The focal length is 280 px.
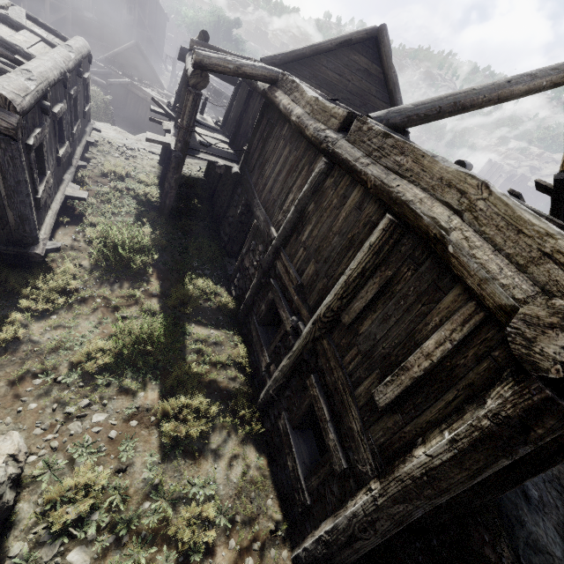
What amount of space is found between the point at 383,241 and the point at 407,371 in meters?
1.70

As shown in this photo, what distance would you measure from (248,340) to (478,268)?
5495 millimetres

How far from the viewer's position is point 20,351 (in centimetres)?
512

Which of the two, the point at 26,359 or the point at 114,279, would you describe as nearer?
the point at 26,359

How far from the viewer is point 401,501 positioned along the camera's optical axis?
3.06 meters

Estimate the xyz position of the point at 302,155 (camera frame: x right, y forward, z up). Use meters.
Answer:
(0.47, 6.46, 2.90)

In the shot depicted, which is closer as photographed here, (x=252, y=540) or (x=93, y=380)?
(x=252, y=540)

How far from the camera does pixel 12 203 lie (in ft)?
18.2

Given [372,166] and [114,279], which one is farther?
[114,279]

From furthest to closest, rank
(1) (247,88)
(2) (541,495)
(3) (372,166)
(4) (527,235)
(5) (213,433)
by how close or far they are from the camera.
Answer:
1. (1) (247,88)
2. (2) (541,495)
3. (5) (213,433)
4. (3) (372,166)
5. (4) (527,235)

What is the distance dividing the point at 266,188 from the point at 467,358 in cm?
645

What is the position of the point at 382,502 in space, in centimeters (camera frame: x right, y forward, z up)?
(115, 323, -253)

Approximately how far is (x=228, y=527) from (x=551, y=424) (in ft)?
15.2

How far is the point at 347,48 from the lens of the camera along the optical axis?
12.3 metres

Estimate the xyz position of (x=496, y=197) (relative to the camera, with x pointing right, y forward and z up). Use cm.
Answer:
(215, 283, 84)

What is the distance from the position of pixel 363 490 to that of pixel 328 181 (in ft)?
16.1

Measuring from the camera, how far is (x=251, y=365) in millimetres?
6781

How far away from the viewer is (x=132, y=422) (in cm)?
498

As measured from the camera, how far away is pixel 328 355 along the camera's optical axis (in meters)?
4.54

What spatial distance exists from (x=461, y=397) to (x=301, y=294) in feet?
10.6

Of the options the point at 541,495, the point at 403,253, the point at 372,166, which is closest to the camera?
the point at 403,253

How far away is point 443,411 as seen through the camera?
293cm

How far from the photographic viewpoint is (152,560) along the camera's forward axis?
3.86 metres
